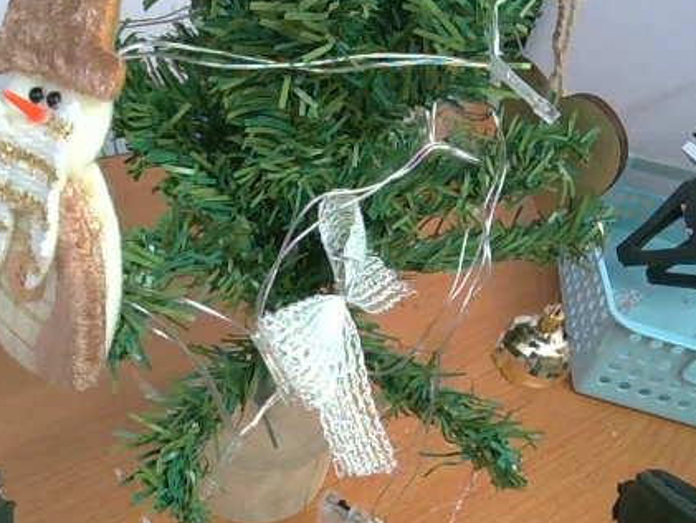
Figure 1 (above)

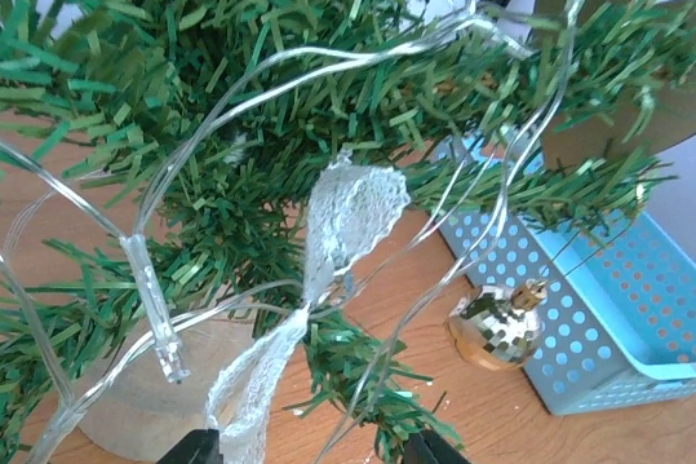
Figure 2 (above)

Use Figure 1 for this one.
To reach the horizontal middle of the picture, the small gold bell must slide left.
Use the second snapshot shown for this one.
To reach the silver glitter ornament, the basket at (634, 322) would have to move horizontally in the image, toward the left.
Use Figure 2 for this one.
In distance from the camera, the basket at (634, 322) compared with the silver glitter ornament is farther.
